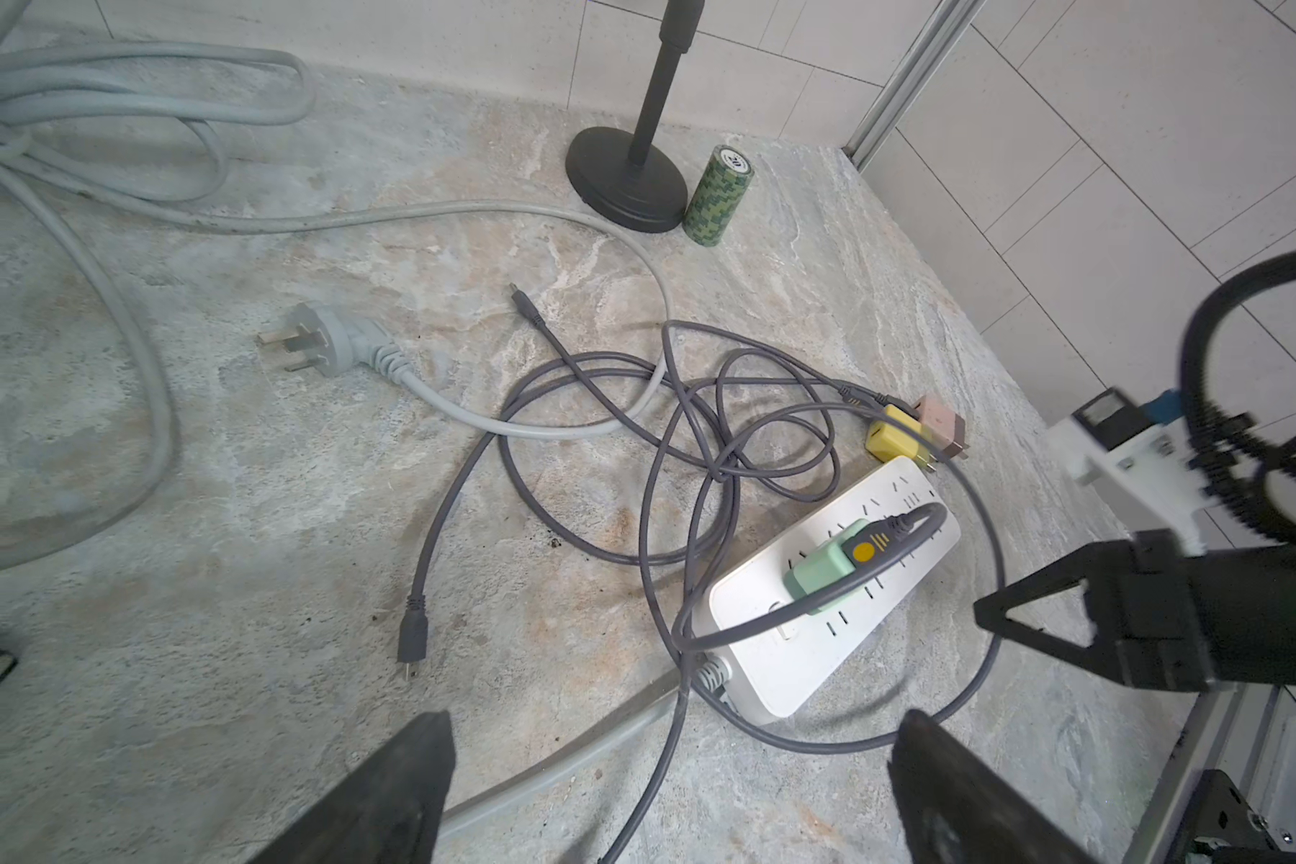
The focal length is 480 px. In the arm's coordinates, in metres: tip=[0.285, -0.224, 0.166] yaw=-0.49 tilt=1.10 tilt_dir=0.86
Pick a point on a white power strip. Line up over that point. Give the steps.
White power strip: at (780, 664)
Where the gripper would land: (538, 765)
Offset right in the picture ≈ 0.113 m
Offset up in the picture ≈ 0.042 m
Picture right, in the arm's axes = (cos(yaw), sin(yaw)) = (cos(-0.49), sin(-0.49)) = (0.882, -0.471)
Picture up, in the arm's axes = (-sin(yaw), cos(yaw)) = (0.471, 0.882)
Move = offset right * picture right + offset up * picture up = 0.113 * (0.882, -0.471) + 0.042 * (0.471, 0.882) = (0.119, -0.016) m
New position = tip + move = (0.285, -0.224) + (0.119, -0.016) = (0.404, -0.240) m
Length of the move = sqrt(0.119^2 + (-0.016)^2) = 0.120 m
Lined up before moving (within 0.02 m)? 0.120 >= 0.02, so no
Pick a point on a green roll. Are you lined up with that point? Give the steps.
Green roll: at (726, 175)
Where the gripper would land: (538, 765)
Offset right in the picture ≈ 0.084 m
Offset up in the picture ≈ 0.387 m
Picture right, in the arm's axes = (cos(yaw), sin(yaw)) = (cos(-0.49), sin(-0.49)) = (0.882, -0.471)
Picture up, in the arm's axes = (-sin(yaw), cos(yaw)) = (0.471, 0.882)
Move = offset right * picture right + offset up * picture up = 0.084 * (0.882, -0.471) + 0.387 * (0.471, 0.882) = (0.256, 0.302) m
New position = tip + move = (0.285, -0.224) + (0.256, 0.302) = (0.541, 0.078) m
Length of the move = sqrt(0.256^2 + 0.302^2) = 0.396 m
Lined up (within 0.02 m)? 0.396 >= 0.02, so no
